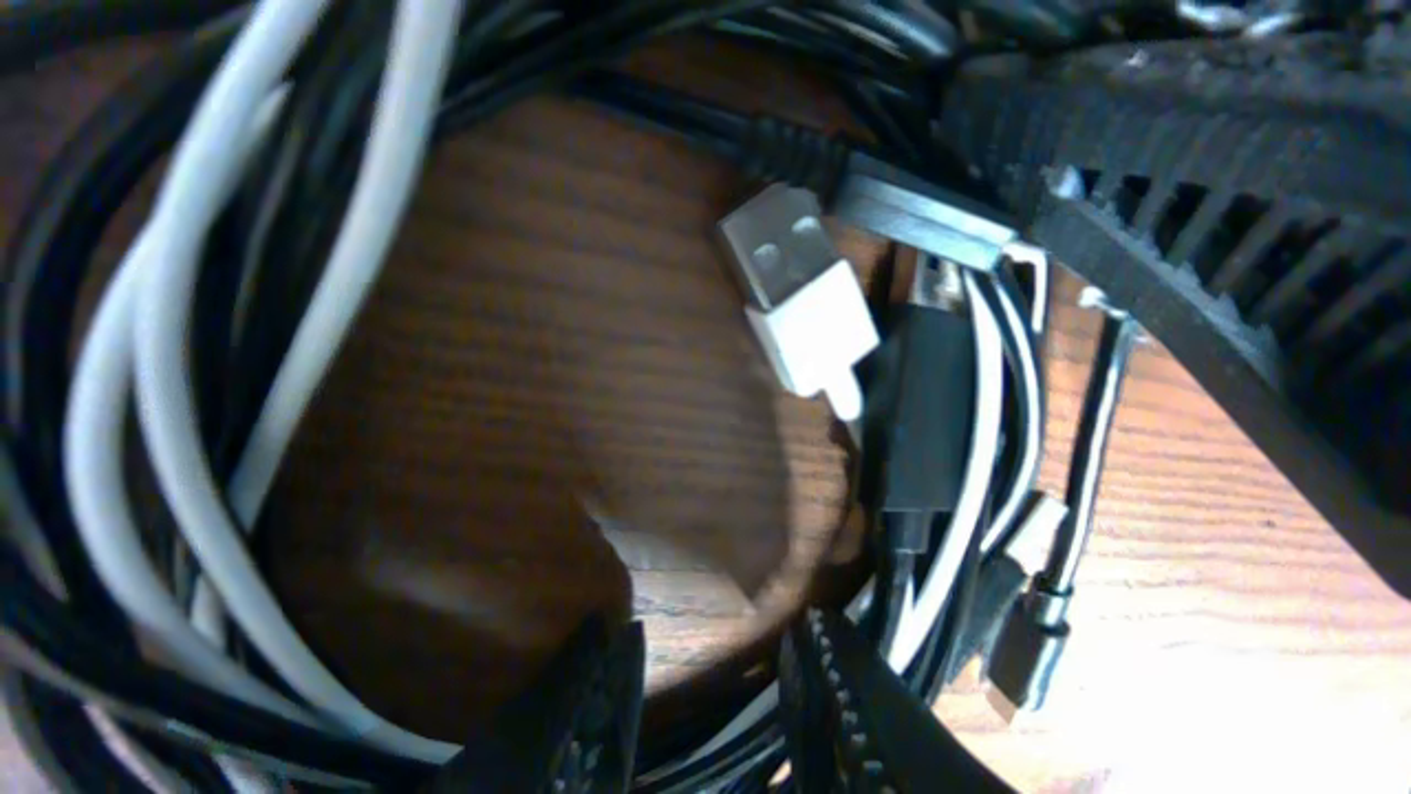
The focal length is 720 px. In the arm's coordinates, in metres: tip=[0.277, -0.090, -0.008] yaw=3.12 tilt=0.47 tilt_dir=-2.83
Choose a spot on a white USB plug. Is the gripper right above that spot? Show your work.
White USB plug: pixel (805, 309)
Where the gripper would land: (684, 624)
Offset right in the image: about 0.015 m
Offset up in the image: about 0.044 m
Image right, in the arm's axes = (cos(yaw), sin(yaw)) = (cos(3.12), sin(3.12)) = (-1.000, 0.022)
Image up, in the arm's axes = (-sin(yaw), cos(yaw)) = (-0.022, -1.000)
Move = offset right * image right + offset up * image up = 0.015 * (-1.000, 0.022) + 0.044 * (-0.022, -1.000) = (-0.016, -0.044) m
New position = tip + move = (0.277, -0.090) + (-0.016, -0.044) = (0.261, -0.134) m
Length of the move = sqrt((-0.016)^2 + (-0.044)^2) = 0.047 m
Lined up (within 0.02 m)? 0.047 >= 0.02, so no
